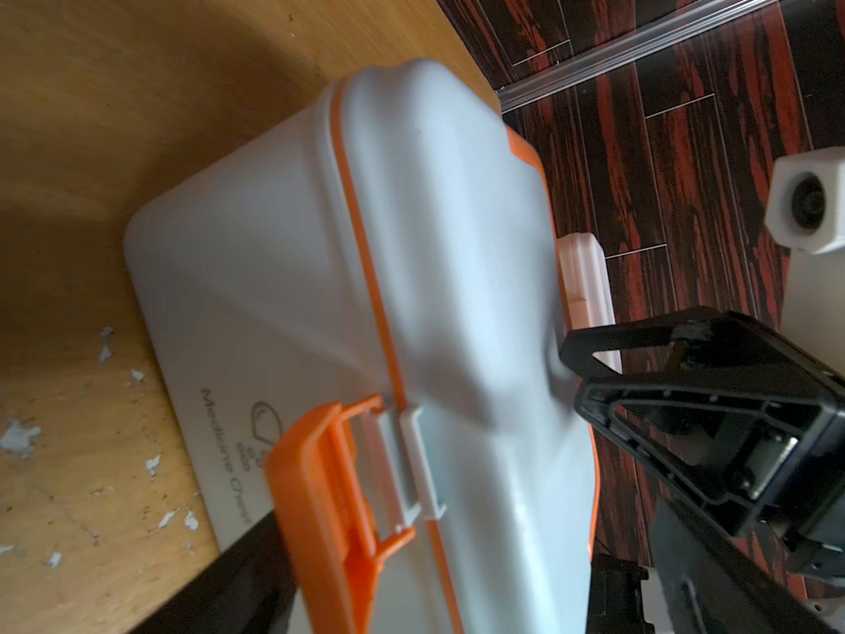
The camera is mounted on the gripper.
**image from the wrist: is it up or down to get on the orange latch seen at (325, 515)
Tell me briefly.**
Move the hand up.

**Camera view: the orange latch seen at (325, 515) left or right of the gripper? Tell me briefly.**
Left, I think.

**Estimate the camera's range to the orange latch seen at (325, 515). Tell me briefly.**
It's 0.068 m away.

